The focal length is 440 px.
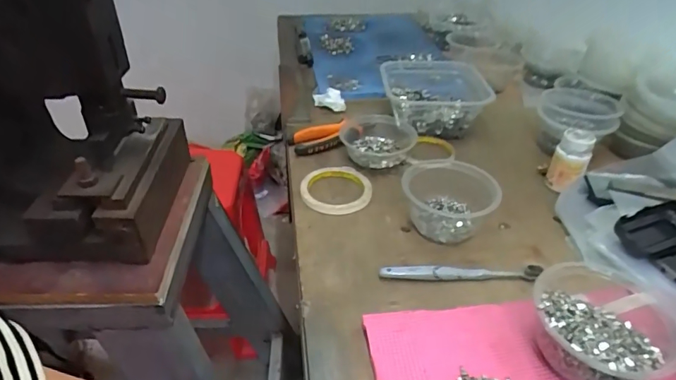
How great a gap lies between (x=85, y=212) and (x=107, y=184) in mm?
39

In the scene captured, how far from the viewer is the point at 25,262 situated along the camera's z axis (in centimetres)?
53.2

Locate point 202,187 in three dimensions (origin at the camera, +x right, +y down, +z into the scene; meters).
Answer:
(-0.225, -0.004, 0.735)

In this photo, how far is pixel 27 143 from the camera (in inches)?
19.45

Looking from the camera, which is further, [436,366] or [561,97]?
[561,97]

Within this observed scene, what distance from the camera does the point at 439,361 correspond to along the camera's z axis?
40.1 cm

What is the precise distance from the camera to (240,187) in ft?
3.719

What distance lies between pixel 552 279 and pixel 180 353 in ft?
1.586

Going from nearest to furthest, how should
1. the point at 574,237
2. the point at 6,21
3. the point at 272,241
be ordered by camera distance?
the point at 6,21
the point at 574,237
the point at 272,241

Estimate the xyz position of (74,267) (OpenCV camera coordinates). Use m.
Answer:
(-0.321, 0.094, 0.541)

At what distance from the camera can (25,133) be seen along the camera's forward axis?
1.600 feet

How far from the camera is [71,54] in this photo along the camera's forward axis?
1.570ft

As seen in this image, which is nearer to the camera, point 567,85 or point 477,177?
point 477,177

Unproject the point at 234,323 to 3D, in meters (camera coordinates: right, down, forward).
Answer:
(-0.250, 0.321, 1.072)

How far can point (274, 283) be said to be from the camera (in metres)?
1.381

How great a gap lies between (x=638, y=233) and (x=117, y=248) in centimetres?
63.5

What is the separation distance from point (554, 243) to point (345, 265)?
0.264 m

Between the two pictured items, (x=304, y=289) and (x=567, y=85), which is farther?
(x=567, y=85)

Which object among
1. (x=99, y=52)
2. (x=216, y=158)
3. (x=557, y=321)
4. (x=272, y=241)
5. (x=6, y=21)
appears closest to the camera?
(x=557, y=321)

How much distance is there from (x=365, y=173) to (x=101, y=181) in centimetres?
34.4

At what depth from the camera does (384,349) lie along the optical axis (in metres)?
0.408

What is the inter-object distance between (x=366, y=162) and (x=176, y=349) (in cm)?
37.0

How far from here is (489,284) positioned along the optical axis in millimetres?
482
